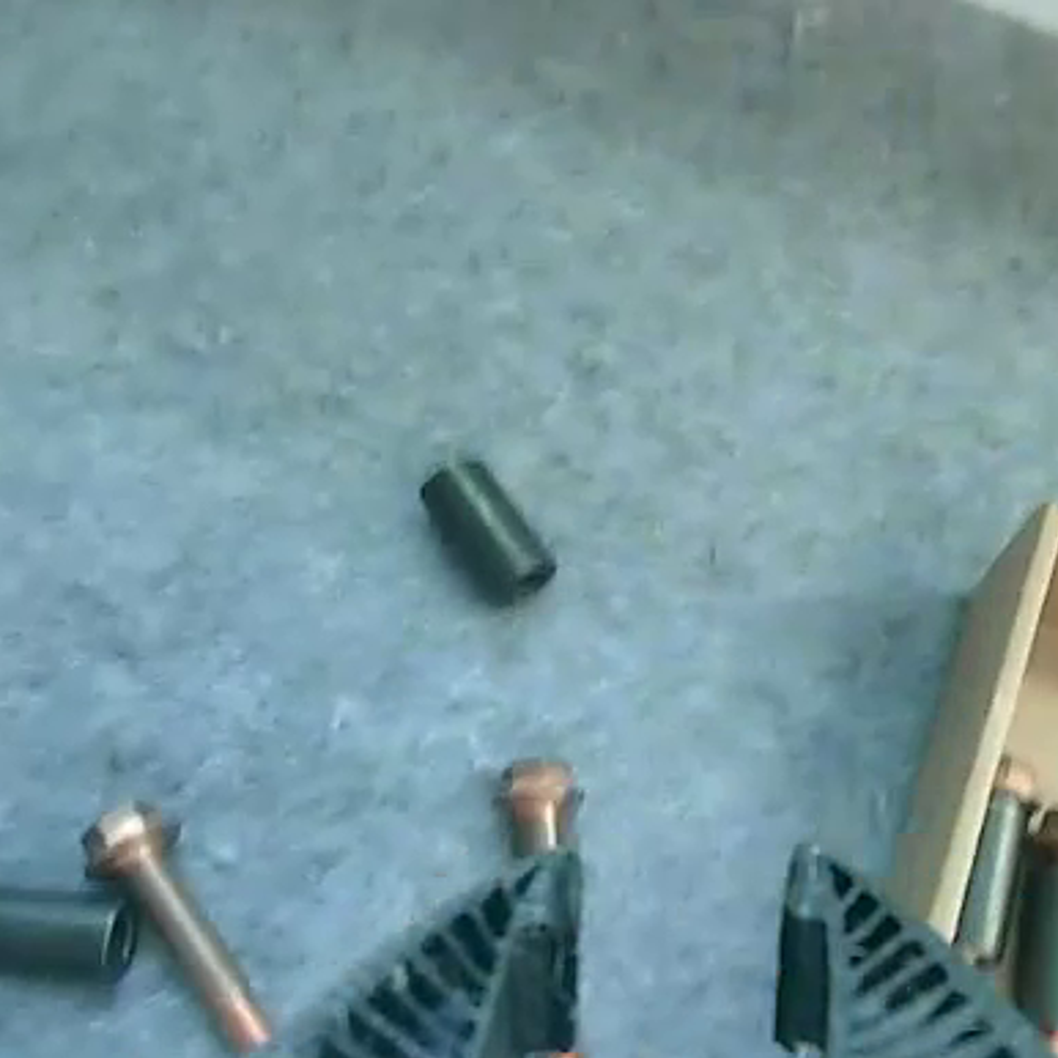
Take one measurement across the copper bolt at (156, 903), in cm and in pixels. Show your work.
True span: about 5.4 cm
Endpoints: (108, 812), (230, 1045)
Span in the image = sqrt((230 - 108)^2 + (1045 - 812)^2) = 263 px
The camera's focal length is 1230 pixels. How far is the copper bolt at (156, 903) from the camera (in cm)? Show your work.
Distance = focal length * true span / span in the image = 1230 * 5.4 / 263 = 25.3 cm
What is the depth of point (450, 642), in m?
0.289
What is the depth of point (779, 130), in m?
0.359
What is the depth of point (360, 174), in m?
0.337
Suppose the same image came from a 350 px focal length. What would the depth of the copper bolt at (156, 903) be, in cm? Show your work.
Distance = focal length * true span / span in the image = 350 * 5.4 / 263 = 7.2 cm
